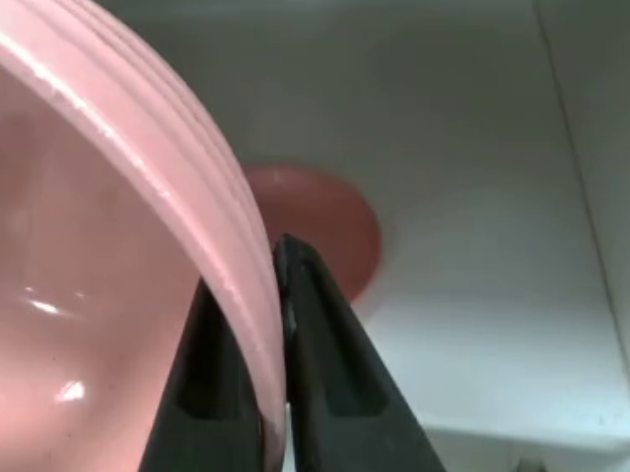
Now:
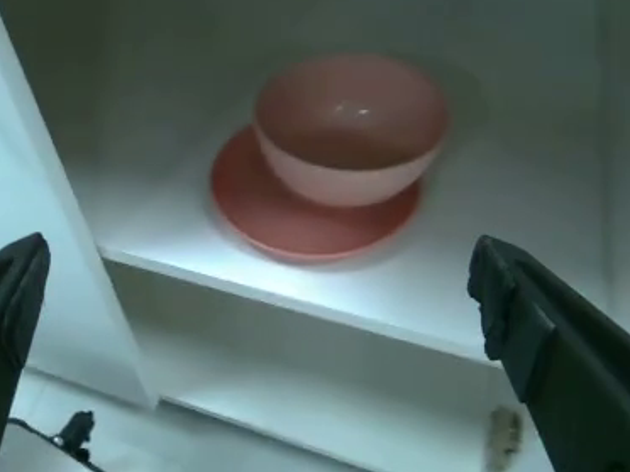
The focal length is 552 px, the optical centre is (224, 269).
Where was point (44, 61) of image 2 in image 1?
out of view
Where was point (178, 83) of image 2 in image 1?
hidden
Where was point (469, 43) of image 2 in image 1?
[410, 76]
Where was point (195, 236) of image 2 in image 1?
hidden
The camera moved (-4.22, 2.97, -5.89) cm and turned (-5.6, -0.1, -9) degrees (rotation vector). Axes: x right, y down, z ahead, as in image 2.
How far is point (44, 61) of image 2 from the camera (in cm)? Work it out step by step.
In image 1: out of view, so can't triangulate
Depth: about 55.6 cm
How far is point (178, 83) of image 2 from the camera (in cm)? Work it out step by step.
In image 1: hidden, so can't triangulate
Depth: about 52.1 cm
